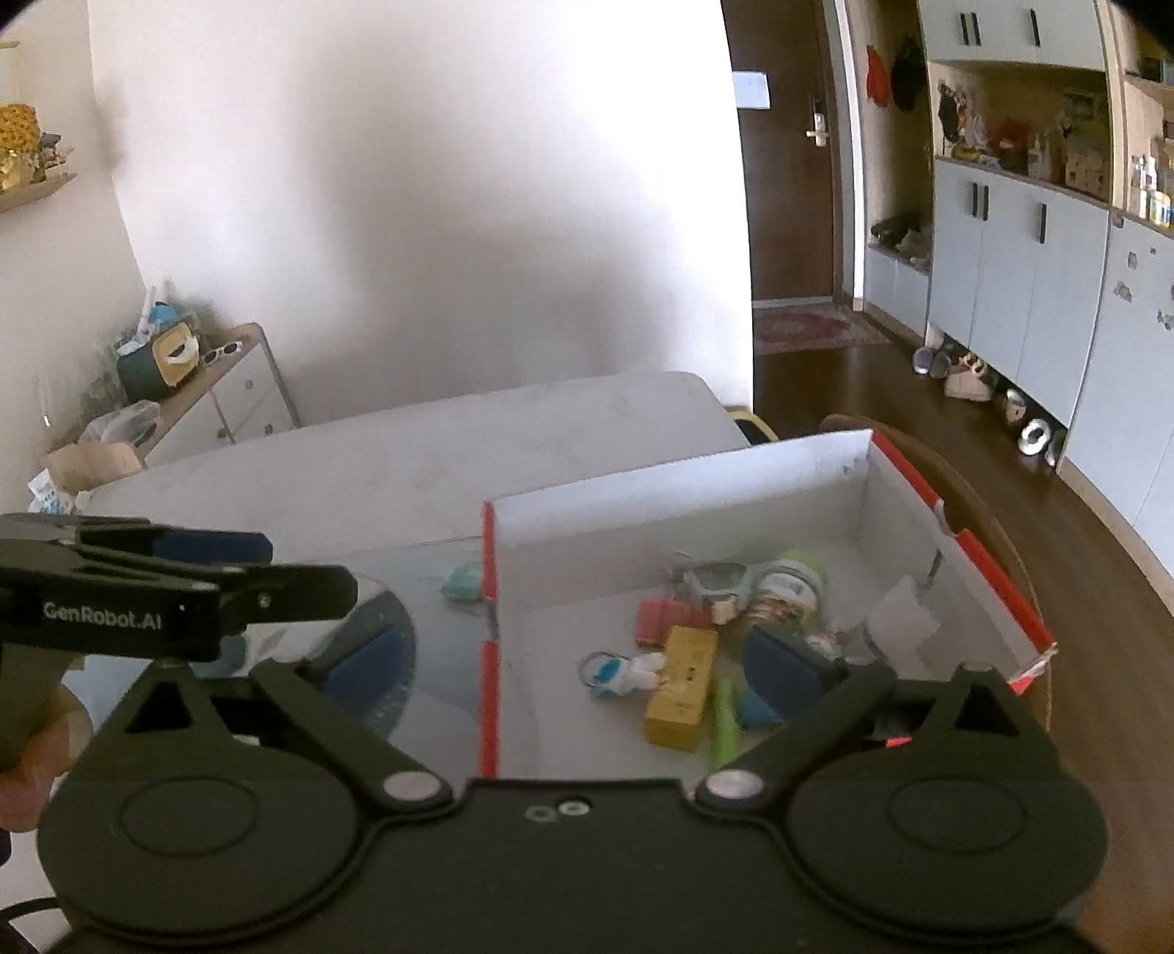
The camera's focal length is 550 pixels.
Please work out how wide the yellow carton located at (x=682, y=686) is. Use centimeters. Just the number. 3.1
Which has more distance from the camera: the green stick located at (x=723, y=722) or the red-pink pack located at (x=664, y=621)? red-pink pack
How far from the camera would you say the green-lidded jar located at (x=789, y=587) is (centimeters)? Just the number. 33.2
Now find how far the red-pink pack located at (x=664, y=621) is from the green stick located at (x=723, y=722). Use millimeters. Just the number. 87
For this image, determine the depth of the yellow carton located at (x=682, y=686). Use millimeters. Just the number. 305
